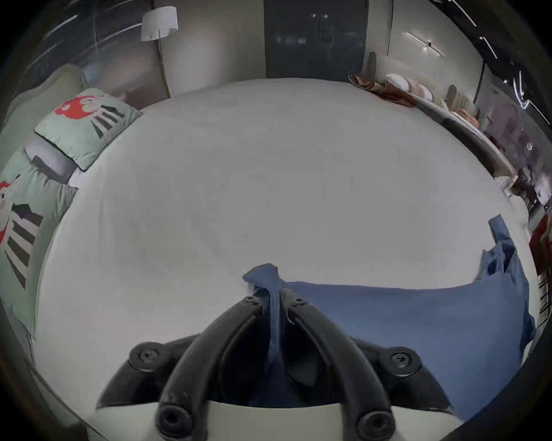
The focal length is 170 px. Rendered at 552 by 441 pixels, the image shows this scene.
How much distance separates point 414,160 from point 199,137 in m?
0.41

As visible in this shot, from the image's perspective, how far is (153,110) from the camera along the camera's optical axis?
53.3cm

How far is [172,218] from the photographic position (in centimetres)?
16.8

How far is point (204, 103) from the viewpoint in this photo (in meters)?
0.45

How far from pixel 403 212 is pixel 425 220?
38 millimetres

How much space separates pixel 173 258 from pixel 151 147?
0.30m

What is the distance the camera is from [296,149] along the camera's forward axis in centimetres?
23.7

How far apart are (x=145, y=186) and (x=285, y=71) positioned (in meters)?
2.52

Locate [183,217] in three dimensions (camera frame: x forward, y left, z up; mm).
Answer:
(169, 102, 4)

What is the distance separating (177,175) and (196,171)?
0.03 meters

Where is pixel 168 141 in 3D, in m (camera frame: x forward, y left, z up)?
(0.289, 0.231, 0.171)

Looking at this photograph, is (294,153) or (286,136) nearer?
(294,153)

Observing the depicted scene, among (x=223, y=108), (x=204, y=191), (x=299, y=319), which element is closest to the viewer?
(x=299, y=319)

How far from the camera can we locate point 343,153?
232 mm

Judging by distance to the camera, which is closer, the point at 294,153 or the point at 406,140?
the point at 294,153

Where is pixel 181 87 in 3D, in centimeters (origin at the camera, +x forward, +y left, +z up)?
(155.8, 128.2, 178.4)

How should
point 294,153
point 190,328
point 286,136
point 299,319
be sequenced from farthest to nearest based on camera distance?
point 286,136 → point 294,153 → point 190,328 → point 299,319

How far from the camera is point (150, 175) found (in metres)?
0.22

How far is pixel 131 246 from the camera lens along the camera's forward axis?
149 mm

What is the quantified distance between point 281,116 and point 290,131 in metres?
0.09

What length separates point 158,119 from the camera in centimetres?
42.0

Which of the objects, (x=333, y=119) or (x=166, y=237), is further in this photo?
(x=333, y=119)

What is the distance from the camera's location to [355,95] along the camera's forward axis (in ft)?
1.68
